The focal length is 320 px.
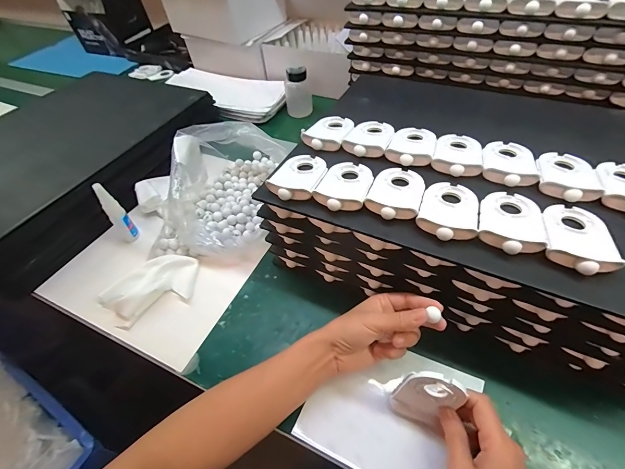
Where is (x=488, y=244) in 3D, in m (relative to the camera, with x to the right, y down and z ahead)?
(0.173, 0.010, 0.305)

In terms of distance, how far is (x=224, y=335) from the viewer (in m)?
0.413

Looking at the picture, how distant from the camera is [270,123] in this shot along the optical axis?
30.14 inches

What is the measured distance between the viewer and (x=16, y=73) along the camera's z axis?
1.131 m

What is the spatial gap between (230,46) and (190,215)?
56.0 cm

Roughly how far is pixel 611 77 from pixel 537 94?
3.51 inches

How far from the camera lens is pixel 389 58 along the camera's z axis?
565 millimetres

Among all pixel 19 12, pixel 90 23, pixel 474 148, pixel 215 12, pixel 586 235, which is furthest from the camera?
pixel 19 12

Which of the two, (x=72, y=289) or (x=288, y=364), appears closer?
(x=288, y=364)

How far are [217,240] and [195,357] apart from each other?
0.170 meters

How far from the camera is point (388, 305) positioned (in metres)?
0.358

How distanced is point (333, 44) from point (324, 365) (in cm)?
81.2

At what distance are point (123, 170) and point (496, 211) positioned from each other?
22.36 inches

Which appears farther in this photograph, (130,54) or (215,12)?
(130,54)

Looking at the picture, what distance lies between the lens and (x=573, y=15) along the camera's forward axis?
40.8 centimetres

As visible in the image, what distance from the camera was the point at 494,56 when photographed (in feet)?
1.600

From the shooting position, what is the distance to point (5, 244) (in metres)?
0.425

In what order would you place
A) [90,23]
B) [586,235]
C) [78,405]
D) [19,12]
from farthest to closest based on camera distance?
[19,12] → [90,23] → [78,405] → [586,235]

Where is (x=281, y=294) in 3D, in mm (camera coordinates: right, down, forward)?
(-44, 86, 453)

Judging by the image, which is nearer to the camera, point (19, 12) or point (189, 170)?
point (189, 170)

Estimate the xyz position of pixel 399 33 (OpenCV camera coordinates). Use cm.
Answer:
(14.6, -33.6, 52.4)

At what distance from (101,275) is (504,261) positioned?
1.746 ft

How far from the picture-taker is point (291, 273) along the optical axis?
46.9cm
